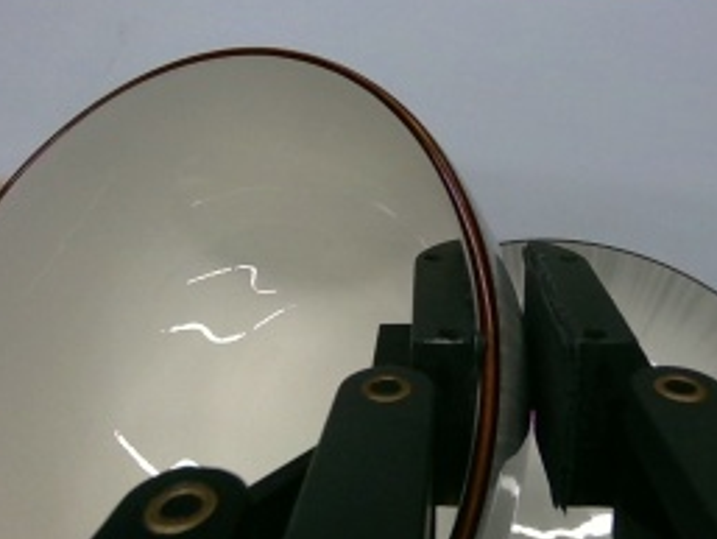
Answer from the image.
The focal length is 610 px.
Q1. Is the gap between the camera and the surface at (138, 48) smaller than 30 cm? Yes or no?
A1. No

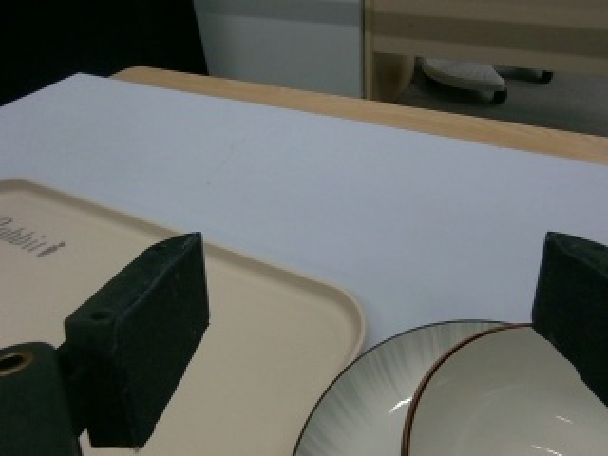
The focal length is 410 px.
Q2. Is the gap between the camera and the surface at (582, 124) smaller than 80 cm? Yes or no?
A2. No

